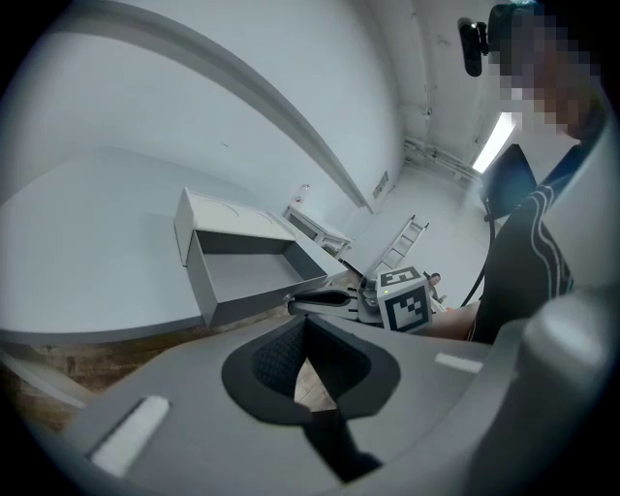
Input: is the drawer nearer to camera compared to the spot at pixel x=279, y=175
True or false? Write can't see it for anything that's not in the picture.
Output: True.
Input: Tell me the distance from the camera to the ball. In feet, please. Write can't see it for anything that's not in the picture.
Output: can't see it
